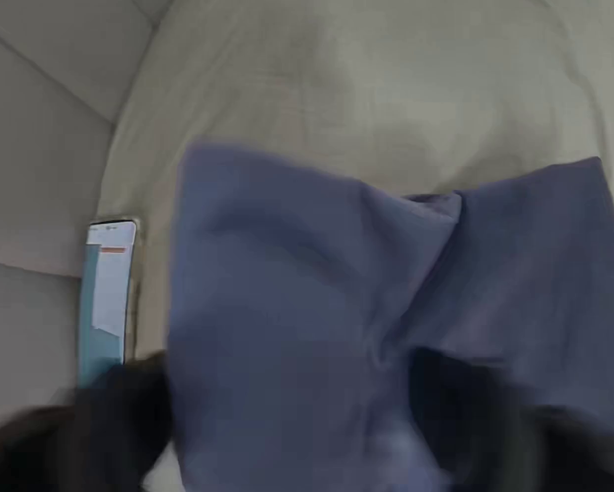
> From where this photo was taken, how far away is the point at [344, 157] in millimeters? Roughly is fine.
Roughly 166mm from the viewpoint.
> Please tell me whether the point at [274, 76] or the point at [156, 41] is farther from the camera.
Farther: the point at [156, 41]
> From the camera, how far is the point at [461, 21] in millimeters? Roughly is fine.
About 161mm from the camera.
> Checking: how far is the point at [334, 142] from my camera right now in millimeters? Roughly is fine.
169mm.
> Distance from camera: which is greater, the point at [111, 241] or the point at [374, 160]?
The point at [111, 241] is deeper.
